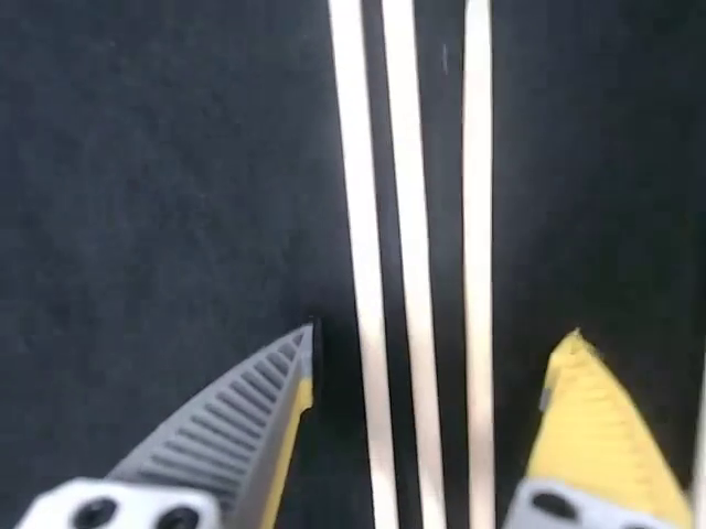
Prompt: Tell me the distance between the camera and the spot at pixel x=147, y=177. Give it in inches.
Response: 5 in.

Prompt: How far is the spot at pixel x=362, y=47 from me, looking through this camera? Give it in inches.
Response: 4 in.

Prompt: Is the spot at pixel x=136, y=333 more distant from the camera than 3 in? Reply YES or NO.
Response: YES.

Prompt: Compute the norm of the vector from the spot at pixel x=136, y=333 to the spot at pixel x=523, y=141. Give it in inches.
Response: 4 in.

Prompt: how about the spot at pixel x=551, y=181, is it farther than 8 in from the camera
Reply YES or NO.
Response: NO.

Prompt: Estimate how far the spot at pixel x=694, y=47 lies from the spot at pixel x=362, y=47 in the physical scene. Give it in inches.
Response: 3 in.

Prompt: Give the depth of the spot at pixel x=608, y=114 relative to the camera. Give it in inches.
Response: 4 in.

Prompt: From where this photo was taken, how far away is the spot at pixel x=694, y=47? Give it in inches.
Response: 4 in.

